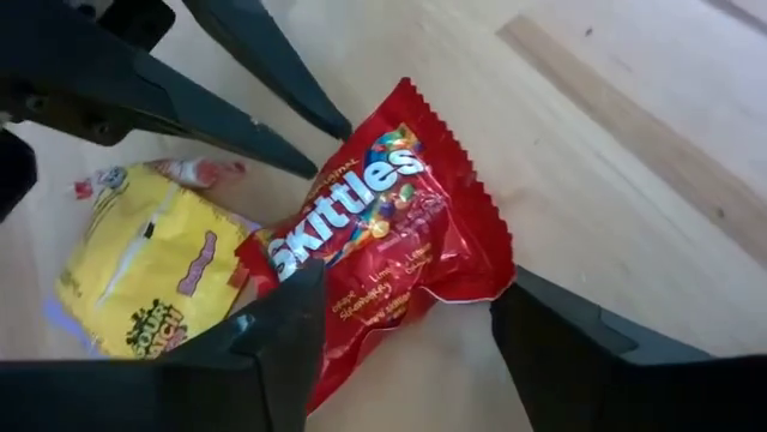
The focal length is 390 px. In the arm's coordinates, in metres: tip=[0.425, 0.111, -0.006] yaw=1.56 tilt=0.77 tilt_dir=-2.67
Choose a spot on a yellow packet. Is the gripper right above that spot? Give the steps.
Yellow packet: at (151, 282)
Going straight down, the gripper lands at: (417, 281)
Gap right in the picture ≈ -0.089 m
Gap up in the picture ≈ 0.002 m
Picture right, in the arm's axes = (cos(yaw), sin(yaw)) = (cos(1.56), sin(1.56)) = (0.011, 1.000)
Picture up, in the arm's axes = (-sin(yaw), cos(yaw)) = (-1.000, 0.011)
Move = gap right × picture right + gap up × picture up = -0.089 × (0.011, 1.000) + 0.002 × (-1.000, 0.011) = (-0.003, -0.089) m
Target = tip + move = (0.425, 0.111) + (-0.003, -0.089) = (0.422, 0.022) m
Length of the move = √((-0.003)² + (-0.089)²) = 0.089 m
Lined up (within 0.02 m)? 0.089 ≥ 0.02, so no
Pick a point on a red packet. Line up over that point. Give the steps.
Red packet: at (384, 234)
Going straight down, the gripper lands at: (417, 281)
Gap right in the picture ≈ -0.004 m
Gap up in the picture ≈ 0.011 m
Picture right, in the arm's axes = (cos(yaw), sin(yaw)) = (cos(1.56), sin(1.56)) = (0.011, 1.000)
Picture up, in the arm's axes = (-sin(yaw), cos(yaw)) = (-1.000, 0.011)
Move = gap right × picture right + gap up × picture up = -0.004 × (0.011, 1.000) + 0.011 × (-1.000, 0.011) = (-0.011, -0.004) m
Target = tip + move = (0.425, 0.111) + (-0.011, -0.004) = (0.414, 0.107) m
Length of the move = √((-0.011)² + (-0.004)²) = 0.012 m
Lined up already (within 0.02 m)? 0.012 < 0.02, so yes
